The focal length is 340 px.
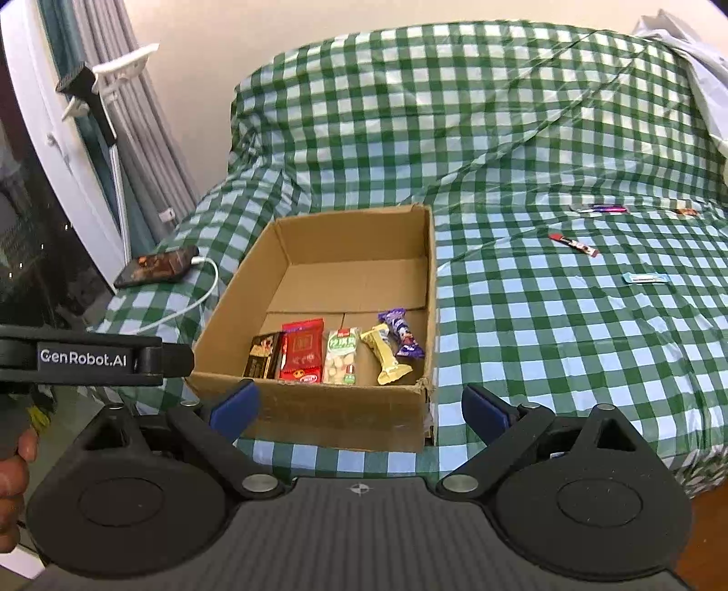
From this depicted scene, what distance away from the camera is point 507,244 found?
1.961ft

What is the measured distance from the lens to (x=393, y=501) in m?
0.053

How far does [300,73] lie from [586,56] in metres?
0.681

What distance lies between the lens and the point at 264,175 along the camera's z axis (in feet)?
2.342

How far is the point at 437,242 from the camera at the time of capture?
0.650 m

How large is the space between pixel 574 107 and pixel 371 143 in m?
0.489

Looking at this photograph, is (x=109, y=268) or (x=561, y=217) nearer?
(x=561, y=217)

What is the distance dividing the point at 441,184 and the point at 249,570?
2.351ft

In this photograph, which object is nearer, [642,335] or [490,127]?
[642,335]

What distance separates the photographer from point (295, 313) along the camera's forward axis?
53.9 cm

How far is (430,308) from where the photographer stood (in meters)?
0.350

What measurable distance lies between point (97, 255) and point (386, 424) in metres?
1.155

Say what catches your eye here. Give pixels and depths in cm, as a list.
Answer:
- light blue packet [645,277]: 44.6 cm
- purple bar [402,333]: 41.9 cm
- bed [546,318]: 45.7 cm
- yellow bar [384,356]: 39.1 cm
- phone [156,267]: 46.6 cm
- green nut packet [340,356]: 42.0 cm

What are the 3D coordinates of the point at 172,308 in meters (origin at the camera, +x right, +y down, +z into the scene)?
(-0.265, 0.005, 0.428)

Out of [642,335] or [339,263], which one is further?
[339,263]

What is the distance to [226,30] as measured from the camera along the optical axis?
0.684m

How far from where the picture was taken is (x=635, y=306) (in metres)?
0.418

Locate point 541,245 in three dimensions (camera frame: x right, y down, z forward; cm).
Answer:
(34.0, -11.2, 57.2)
